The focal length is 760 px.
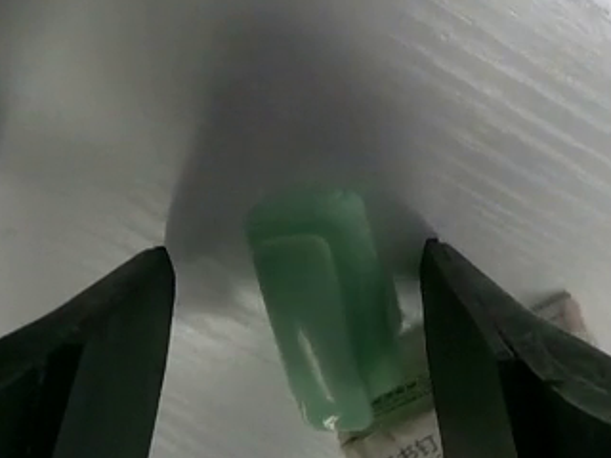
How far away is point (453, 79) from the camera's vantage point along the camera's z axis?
0.14 meters

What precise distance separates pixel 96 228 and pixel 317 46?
6.0 cm

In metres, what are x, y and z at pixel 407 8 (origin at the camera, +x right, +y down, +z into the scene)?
(0.019, -0.040, 0.135)

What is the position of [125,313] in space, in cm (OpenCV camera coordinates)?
(-2.7, 1.3, 11.6)

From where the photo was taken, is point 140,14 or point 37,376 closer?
point 37,376

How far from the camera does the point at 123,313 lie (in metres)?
0.12

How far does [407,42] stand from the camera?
0.452ft

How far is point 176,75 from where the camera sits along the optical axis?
0.14 meters

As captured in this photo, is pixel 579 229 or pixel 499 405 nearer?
pixel 499 405

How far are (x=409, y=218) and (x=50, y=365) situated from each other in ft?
0.27

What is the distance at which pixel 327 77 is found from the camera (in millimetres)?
142

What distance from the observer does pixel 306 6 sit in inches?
5.39

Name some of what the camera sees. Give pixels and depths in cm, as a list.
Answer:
- green cap [323,310]: 14.4 cm

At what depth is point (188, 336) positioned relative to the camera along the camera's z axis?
0.545ft

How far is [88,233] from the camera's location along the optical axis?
15.9 centimetres

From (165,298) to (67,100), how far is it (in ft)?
0.14

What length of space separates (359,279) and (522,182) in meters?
0.04

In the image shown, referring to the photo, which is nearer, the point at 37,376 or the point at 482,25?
the point at 37,376
